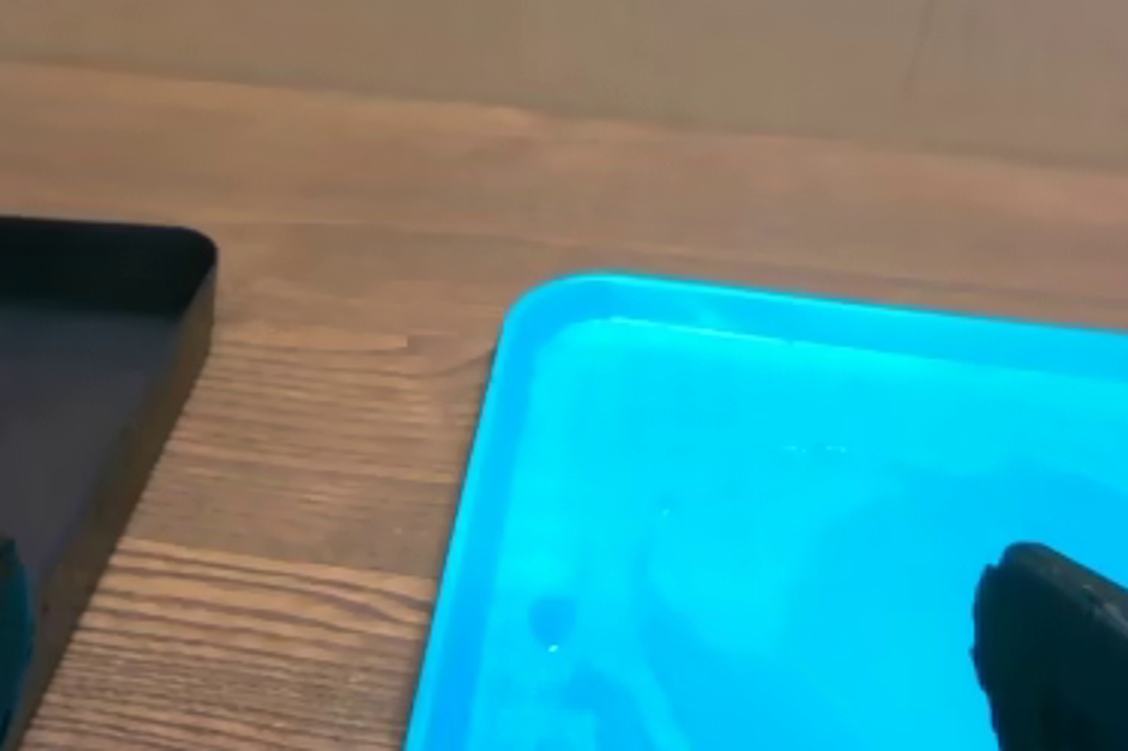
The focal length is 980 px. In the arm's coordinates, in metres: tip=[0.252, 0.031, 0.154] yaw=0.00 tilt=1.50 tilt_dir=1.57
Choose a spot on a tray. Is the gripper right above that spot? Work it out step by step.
Tray: at (900, 511)
Going straight down, the gripper lands: below the picture
Error right in the picture ≈ 0.146 m
Error up in the picture ≈ 0.178 m
Picture right, in the arm's axes = (cos(yaw), sin(yaw)) = (cos(0.00), sin(0.00)) = (1.000, 0.000)
Picture up, in the arm's axes = (-sin(yaw), cos(yaw)) = (0.000, 1.000)
Move = error right × picture right + error up × picture up = 0.146 × (1.000, 0.000) + 0.178 × (0.000, 1.000) = (0.146, 0.178) m
Target = tip + move = (0.252, 0.031) + (0.146, 0.178) = (0.398, 0.209) m
Length of the move = √(0.146² + 0.178²) = 0.230 m
Lined up (within 0.02 m)? 0.230 ≥ 0.02, so no
